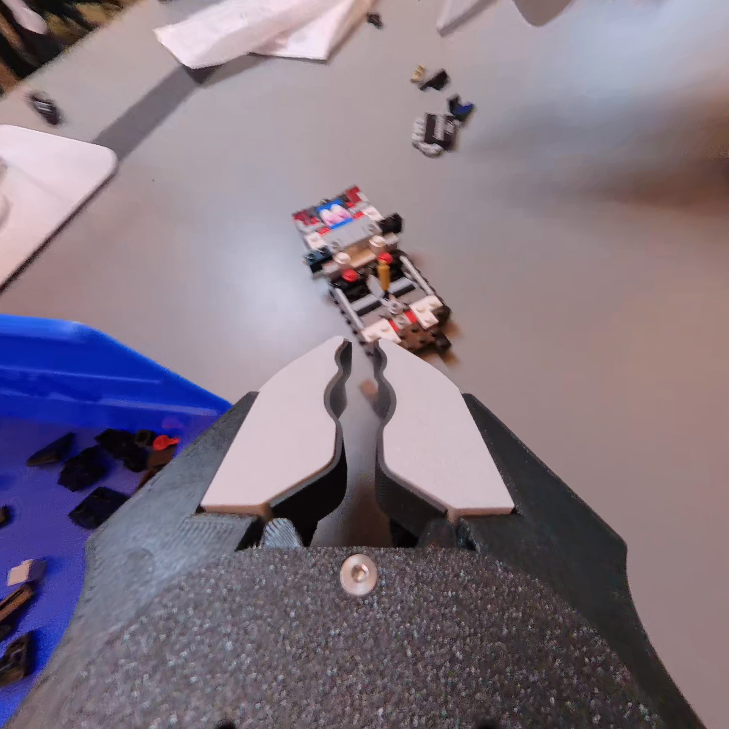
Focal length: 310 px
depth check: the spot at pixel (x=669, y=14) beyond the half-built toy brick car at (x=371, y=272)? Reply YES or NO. YES
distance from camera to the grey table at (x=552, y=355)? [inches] The depth is 7 inches.
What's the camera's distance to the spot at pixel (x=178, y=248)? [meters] Looks like 0.22 meters.
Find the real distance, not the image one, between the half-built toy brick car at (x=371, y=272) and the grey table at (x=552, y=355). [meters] Best guess: 0.12 meters.
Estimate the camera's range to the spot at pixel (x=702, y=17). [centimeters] Around 28 centimeters.
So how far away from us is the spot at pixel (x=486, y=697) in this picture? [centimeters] Somewhere near 4 centimeters.
